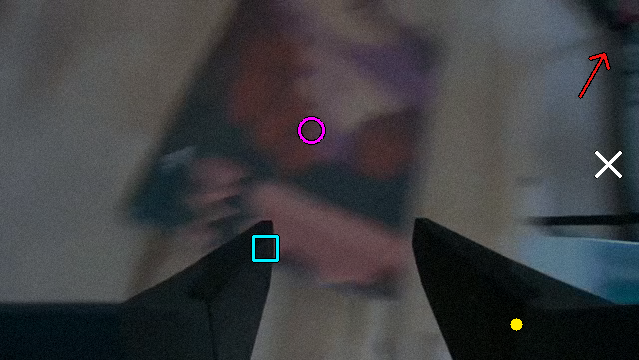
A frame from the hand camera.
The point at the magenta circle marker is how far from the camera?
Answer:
approximately 23.3 cm
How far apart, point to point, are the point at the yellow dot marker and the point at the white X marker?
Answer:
approximately 59.7 cm
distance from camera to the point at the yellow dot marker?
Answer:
approximately 6.1 cm
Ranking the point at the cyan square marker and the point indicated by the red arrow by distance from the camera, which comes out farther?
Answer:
the point indicated by the red arrow
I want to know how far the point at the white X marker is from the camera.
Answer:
approximately 49.5 cm
